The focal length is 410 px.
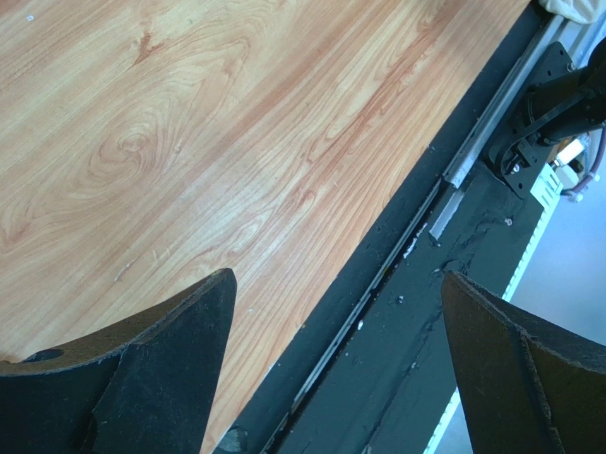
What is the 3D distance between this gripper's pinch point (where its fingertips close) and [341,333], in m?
0.189

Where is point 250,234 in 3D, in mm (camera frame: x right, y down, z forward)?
(-36, 6, 292)

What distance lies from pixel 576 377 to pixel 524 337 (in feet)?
0.068

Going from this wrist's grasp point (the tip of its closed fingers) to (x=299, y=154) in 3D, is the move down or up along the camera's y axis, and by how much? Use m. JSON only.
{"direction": "up", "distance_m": 0.075}

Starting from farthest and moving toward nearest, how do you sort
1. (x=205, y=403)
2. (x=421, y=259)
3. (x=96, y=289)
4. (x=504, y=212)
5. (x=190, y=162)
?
(x=504, y=212) > (x=421, y=259) > (x=190, y=162) > (x=96, y=289) > (x=205, y=403)

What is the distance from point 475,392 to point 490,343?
0.77 inches

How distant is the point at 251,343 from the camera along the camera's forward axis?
0.937 feet

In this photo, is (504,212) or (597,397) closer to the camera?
(597,397)

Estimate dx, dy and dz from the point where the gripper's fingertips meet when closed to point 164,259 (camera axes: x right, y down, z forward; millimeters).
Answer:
(-100, 0, 120)

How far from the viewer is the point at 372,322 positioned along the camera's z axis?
1.072ft

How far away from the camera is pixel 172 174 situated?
0.274 metres

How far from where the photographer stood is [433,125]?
371mm

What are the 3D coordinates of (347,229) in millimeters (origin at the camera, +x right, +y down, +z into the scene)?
(36, 2, 324)

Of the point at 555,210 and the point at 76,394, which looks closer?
the point at 76,394

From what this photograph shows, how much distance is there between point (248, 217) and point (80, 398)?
0.231 m

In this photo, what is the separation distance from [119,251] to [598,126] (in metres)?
0.424

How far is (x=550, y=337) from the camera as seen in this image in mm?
83

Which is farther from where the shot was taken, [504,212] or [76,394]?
[504,212]

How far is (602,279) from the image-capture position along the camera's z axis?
46.4 centimetres

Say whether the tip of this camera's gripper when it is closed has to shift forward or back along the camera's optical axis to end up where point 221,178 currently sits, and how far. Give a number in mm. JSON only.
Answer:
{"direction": "forward", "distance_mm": 138}

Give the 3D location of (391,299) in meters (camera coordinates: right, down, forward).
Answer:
(0.074, 0.061, 0.335)

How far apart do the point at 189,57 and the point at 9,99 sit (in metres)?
0.106

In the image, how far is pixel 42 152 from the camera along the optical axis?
0.247 m

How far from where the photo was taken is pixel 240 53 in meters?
0.299

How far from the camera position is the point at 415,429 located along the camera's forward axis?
0.330m

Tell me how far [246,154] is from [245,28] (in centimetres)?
9.3

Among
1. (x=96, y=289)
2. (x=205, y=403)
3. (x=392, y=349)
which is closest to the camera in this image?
(x=205, y=403)
